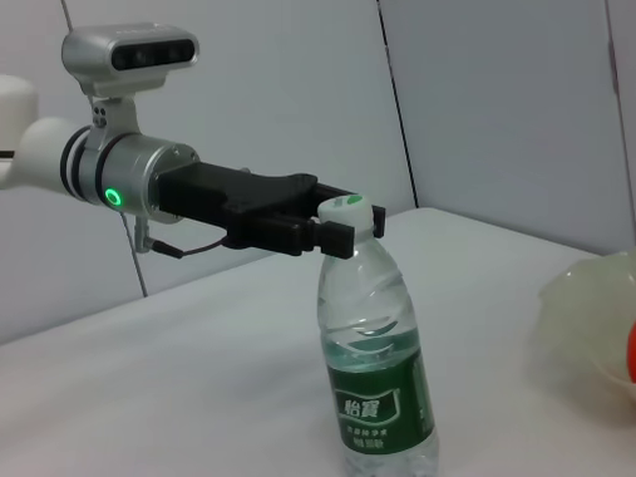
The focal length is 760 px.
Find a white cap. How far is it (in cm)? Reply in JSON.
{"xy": [350, 210], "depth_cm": 44.6}
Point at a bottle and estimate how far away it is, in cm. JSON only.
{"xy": [366, 319], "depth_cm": 45.0}
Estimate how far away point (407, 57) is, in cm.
100.5
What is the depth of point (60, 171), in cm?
54.2
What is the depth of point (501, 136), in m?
0.876
